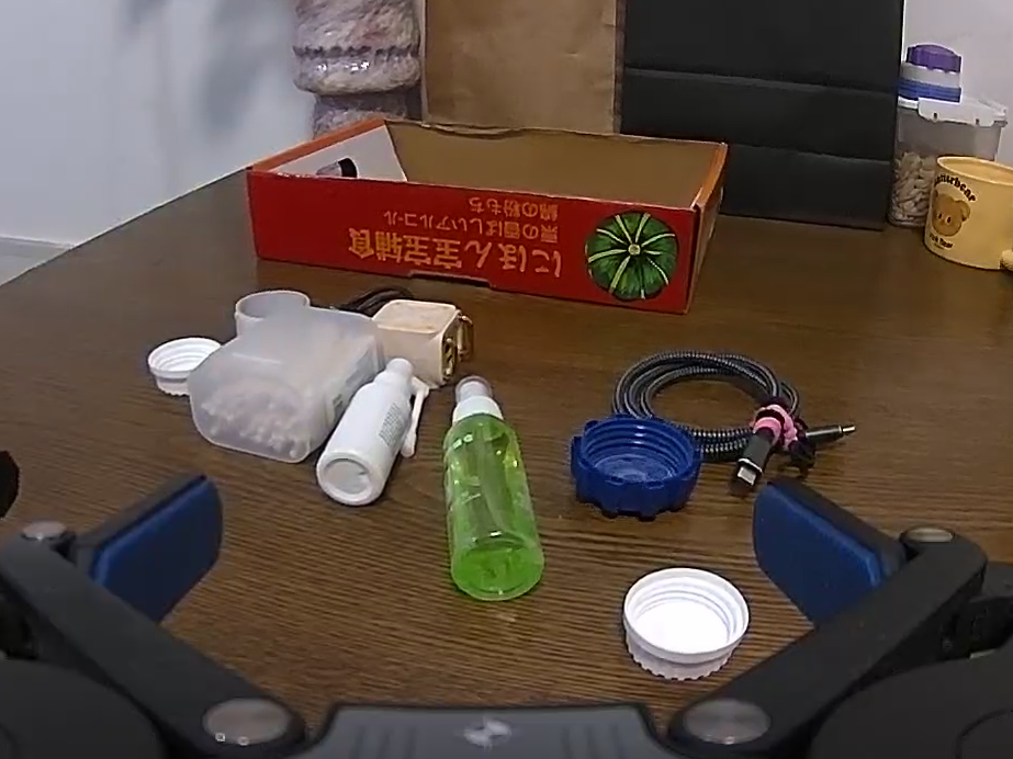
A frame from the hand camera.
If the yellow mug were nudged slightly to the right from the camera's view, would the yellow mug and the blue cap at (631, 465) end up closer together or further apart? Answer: further apart
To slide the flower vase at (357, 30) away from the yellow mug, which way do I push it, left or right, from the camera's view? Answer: left
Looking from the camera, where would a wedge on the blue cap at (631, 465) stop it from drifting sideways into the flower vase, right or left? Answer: left
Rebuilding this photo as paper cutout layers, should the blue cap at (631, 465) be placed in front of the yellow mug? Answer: yes
